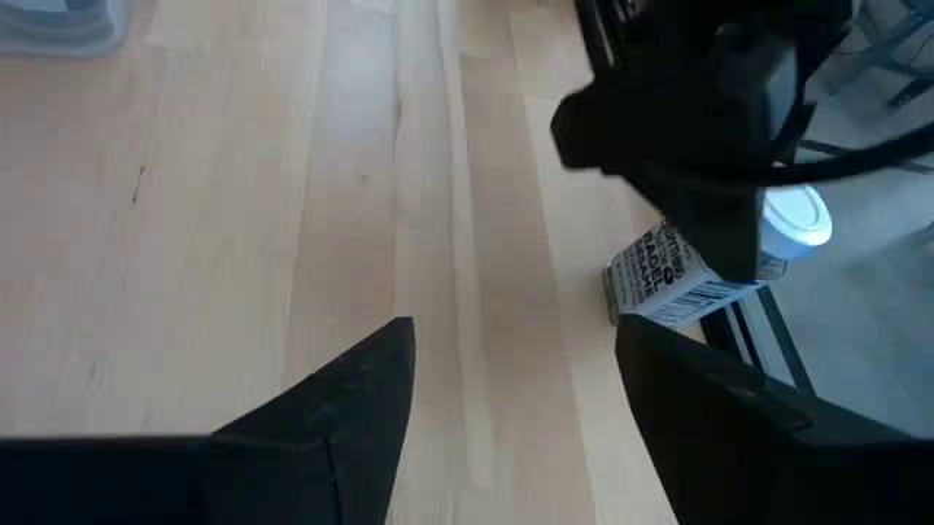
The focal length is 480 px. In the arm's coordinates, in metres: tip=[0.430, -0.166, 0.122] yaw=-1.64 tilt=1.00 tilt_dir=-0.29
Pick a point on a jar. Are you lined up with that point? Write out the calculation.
Jar: pixel (686, 270)
Going straight down, the gripper lands at: (395, 457)
Error right in the image ≈ 0.115 m
Error up in the image ≈ 0.078 m
Image right, in the arm's axes = (cos(yaw), sin(yaw)) = (cos(-1.64), sin(-1.64)) = (-0.069, -0.998)
Image up, in the arm's axes = (-sin(yaw), cos(yaw)) = (0.998, -0.069)
Move = error right · image right + error up · image up = 0.115 · (-0.069, -0.998) + 0.078 · (0.998, -0.069) = (0.070, -0.120) m
New position = tip + move = (0.430, -0.166) + (0.070, -0.120) = (0.500, -0.286) m
Length of the move = √(0.070² + (-0.120)²) = 0.139 m
Lined up (within 0.02 m)? 0.139 ≥ 0.02, so no
